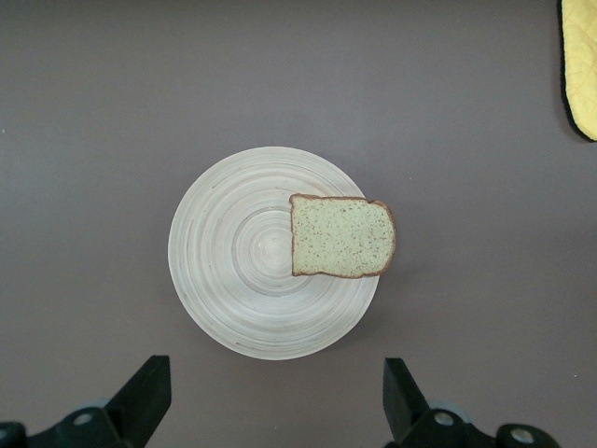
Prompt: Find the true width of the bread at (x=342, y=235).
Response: approximately 13.9 centimetres

